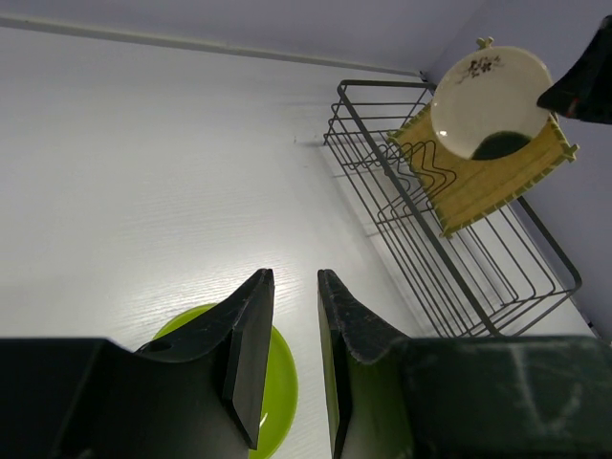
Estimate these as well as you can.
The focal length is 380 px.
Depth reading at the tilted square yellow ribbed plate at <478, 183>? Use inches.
That's 21.9 inches.

